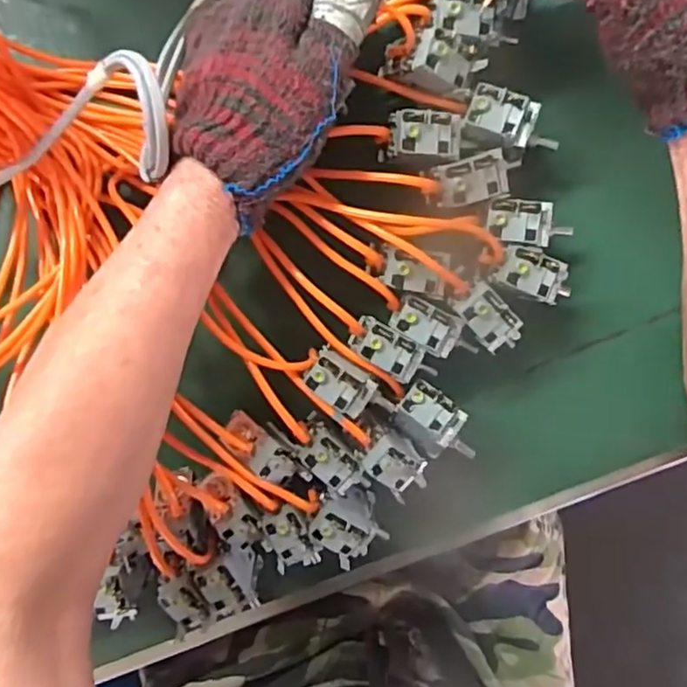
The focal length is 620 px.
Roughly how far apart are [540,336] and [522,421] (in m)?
0.059

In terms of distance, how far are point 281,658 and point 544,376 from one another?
0.963ft

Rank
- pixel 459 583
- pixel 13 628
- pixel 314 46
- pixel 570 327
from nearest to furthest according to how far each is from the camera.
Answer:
pixel 13 628 → pixel 314 46 → pixel 570 327 → pixel 459 583

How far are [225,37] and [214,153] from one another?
0.202 ft

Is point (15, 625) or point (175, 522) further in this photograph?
point (175, 522)

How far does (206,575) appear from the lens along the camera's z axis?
0.368 meters

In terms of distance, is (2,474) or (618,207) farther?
(618,207)

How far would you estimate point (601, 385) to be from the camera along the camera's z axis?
40.4 centimetres

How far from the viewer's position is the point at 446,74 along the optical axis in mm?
337

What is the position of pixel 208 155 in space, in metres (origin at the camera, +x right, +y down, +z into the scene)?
(-0.064, -0.089, 0.294)

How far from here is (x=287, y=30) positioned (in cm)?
29.7

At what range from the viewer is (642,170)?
1.215 ft

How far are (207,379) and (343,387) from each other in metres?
0.105

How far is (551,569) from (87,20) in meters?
0.531

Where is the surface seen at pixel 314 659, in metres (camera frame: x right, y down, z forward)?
(-0.023, 0.246, 0.477)

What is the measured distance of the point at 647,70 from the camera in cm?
29.0

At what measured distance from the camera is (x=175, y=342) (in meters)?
0.304

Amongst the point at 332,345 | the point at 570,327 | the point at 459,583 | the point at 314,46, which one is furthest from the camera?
the point at 459,583

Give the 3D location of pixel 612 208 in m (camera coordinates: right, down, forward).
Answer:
(0.166, -0.083, 0.380)

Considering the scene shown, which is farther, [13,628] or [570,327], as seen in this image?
[570,327]

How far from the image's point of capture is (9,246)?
1.280 feet

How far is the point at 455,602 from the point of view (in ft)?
1.573

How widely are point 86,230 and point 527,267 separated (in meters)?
0.254
